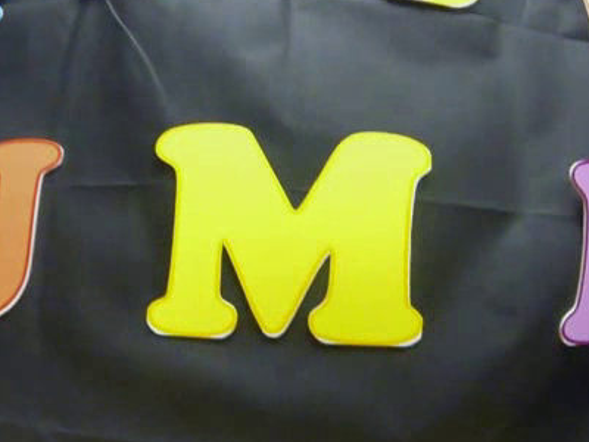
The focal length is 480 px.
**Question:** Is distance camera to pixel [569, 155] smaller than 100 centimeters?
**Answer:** yes

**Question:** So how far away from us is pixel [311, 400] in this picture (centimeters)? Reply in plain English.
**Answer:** Pixel [311, 400] sits 51.6 centimeters from the camera.

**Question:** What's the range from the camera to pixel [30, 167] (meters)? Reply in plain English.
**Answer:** Seen from the camera, pixel [30, 167] lies at a depth of 0.517 meters.

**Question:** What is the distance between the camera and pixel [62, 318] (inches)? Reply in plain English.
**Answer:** Relative to the camera, pixel [62, 318] sits at a depth of 19.7 inches.

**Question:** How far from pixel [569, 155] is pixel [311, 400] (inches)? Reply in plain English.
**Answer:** The distance of pixel [311, 400] from pixel [569, 155] is about 21.8 inches.

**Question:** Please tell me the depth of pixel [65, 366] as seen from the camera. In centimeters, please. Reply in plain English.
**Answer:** Seen from the camera, pixel [65, 366] lies at a depth of 49.0 centimeters.

